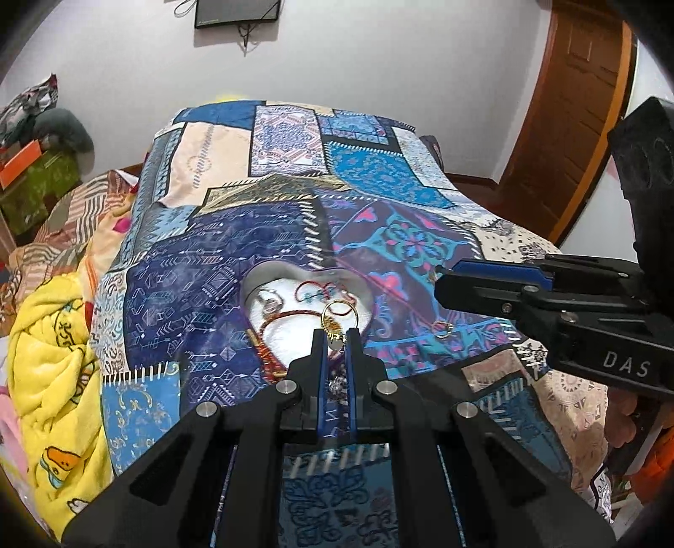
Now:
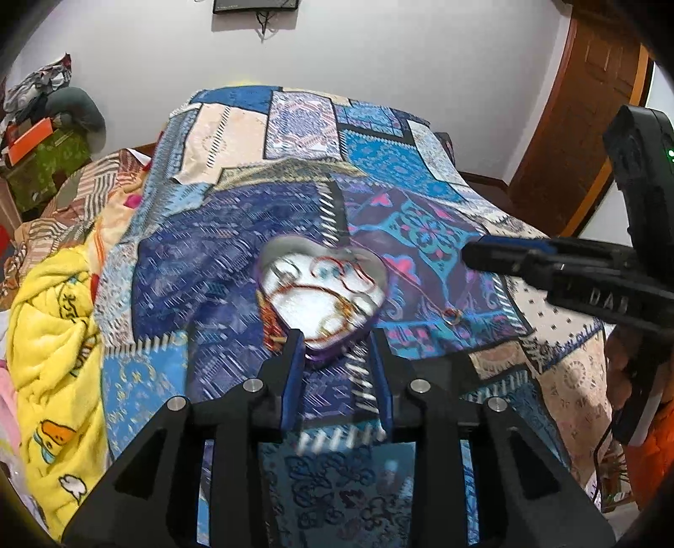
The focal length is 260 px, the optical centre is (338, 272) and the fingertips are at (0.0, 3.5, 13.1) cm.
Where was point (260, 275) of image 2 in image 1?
[245, 302]
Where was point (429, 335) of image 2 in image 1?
[419, 351]
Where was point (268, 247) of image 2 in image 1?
[251, 274]
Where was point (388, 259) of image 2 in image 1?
[374, 277]
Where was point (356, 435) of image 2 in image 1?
[348, 456]
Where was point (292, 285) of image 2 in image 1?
[277, 311]
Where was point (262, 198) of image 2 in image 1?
[245, 221]
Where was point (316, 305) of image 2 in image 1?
[302, 330]
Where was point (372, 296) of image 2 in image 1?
[359, 316]
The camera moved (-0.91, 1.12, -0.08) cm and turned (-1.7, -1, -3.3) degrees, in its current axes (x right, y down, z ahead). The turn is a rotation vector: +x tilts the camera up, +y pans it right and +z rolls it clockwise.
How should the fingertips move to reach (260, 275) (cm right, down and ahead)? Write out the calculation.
Match in image 1: (245, 302)
Lens distortion: too large to triangulate
Estimated depth ≈ 17.5 cm
Right of the camera ≈ -5.5 cm
Down from the camera ≈ 0.2 cm
Offset = (right, down, depth) − fingertips = (-5.5, 0.2, 17.5) − (0.0, 3.5, 13.1) = (-5.5, -3.3, 4.4) cm
Between the fingers? no
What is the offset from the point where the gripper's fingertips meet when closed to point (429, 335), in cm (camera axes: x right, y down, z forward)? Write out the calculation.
Match in image 1: (419, 351)
Lens distortion: too large to triangulate
Estimated depth ≈ 21.1 cm
Right of the camera ≈ 8.0 cm
Down from the camera ≈ 5.5 cm
Offset = (right, down, depth) − fingertips = (8.0, 5.5, 21.1) − (0.0, 3.5, 13.1) = (8.0, 2.0, 8.0) cm
Between the fingers? no
